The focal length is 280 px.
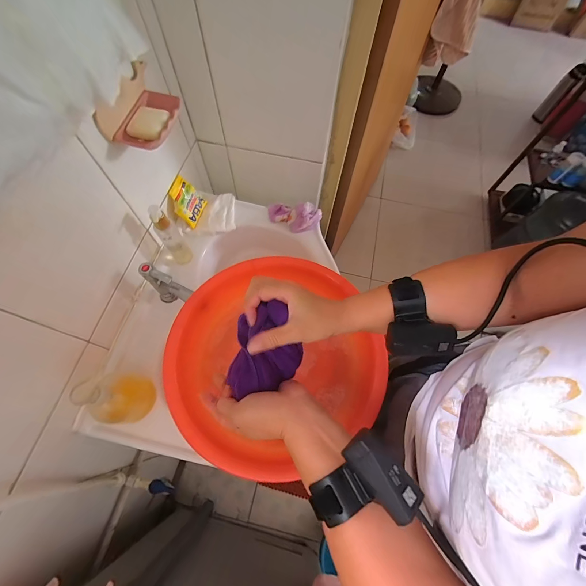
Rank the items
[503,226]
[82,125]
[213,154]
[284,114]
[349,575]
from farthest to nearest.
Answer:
[503,226] > [213,154] > [284,114] > [82,125] > [349,575]

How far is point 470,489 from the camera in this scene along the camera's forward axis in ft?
0.68

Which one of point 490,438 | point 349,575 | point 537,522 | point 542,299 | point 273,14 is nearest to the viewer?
point 537,522

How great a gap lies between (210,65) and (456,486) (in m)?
0.77

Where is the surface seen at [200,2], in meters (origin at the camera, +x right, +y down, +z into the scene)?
(-0.159, -0.500, 0.483)

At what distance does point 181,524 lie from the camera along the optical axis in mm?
884

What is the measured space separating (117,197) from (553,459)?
2.098 feet

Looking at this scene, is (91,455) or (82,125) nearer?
(82,125)

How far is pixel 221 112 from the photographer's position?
64.3cm

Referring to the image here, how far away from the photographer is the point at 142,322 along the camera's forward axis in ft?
2.03

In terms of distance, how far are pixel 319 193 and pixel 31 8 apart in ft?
2.03

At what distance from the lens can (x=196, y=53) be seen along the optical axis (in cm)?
55.2

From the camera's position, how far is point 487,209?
157.8 centimetres

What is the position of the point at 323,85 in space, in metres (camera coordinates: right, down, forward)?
(0.062, -0.419, 0.567)

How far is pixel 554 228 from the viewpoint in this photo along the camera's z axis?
1.11 metres

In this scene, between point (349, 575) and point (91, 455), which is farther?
point (91, 455)

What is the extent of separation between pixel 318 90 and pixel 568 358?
618mm

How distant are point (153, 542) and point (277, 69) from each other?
3.959 ft

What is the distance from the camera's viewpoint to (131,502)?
0.94 m

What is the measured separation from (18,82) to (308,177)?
0.57 meters

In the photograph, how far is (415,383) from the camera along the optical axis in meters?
0.43

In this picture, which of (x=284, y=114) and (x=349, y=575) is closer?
(x=349, y=575)

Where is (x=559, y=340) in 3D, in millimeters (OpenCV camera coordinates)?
(188, 33, 199)
